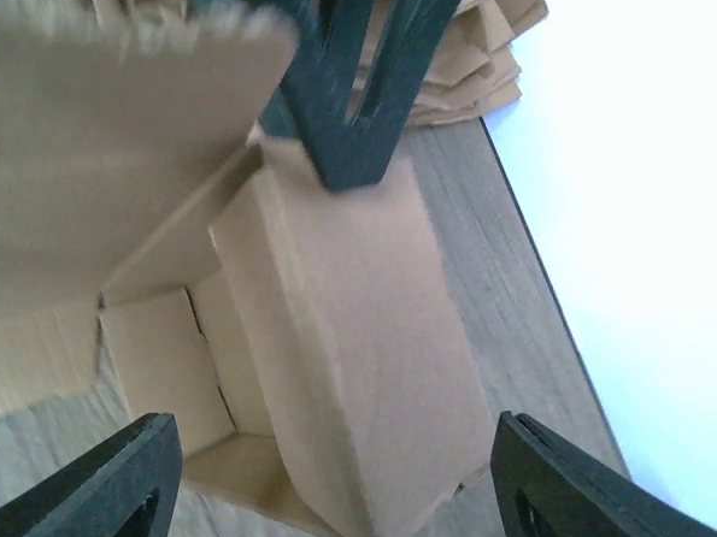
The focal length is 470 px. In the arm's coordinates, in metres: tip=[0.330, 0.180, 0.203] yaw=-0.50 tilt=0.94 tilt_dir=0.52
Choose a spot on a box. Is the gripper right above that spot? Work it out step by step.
Box: at (295, 331)
Spot straight below the gripper: (308, 439)
Offset right in the picture ≈ -0.004 m
Offset up in the picture ≈ 0.023 m
Picture right, in the arm's axes = (cos(yaw), sin(yaw)) = (cos(-0.50), sin(-0.50)) = (0.878, -0.479)
Picture up, in the arm's axes = (-sin(yaw), cos(yaw)) = (0.479, 0.878)
Move = offset right × picture right + offset up × picture up = -0.004 × (0.878, -0.479) + 0.023 × (0.479, 0.878) = (0.008, 0.022) m
New position = tip + move = (0.330, 0.180) + (0.008, 0.022) = (0.338, 0.202) m
Length of the move = √(0.008² + 0.022²) = 0.023 m
Lined up (within 0.02 m)? 0.023 ≥ 0.02, so no
